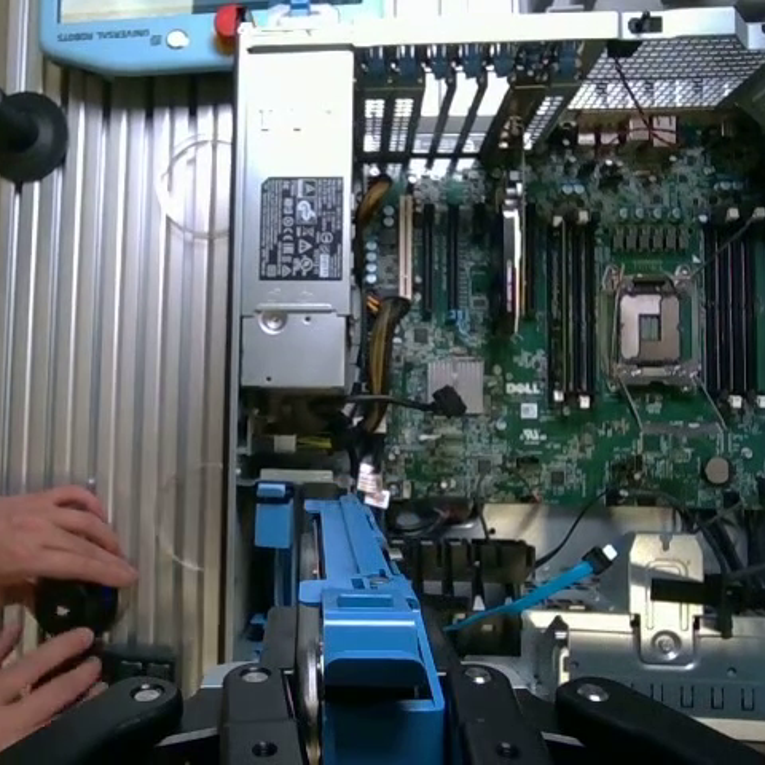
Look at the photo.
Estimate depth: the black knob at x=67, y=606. 0.51 m
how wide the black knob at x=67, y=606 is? 0.04 m
